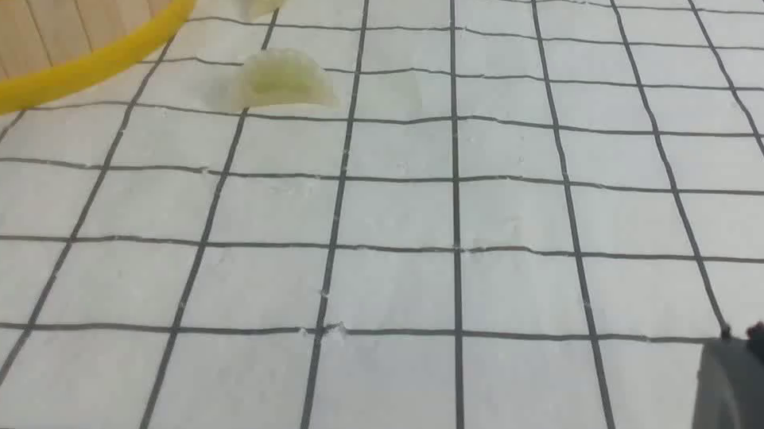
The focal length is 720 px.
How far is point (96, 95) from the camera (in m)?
0.336
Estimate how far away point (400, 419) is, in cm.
22.9
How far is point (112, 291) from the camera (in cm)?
25.8
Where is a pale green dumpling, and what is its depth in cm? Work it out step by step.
Pixel: (280, 79)
Edge pixels: (229, 80), (326, 75)
Size in the image = √((326 - 229)² + (80 - 75)²) = 97 px
Real size ≈ 4.6 cm
Depth = focal length · real size / size in the image = 720 · 4.6 / 97 = 34.1 cm
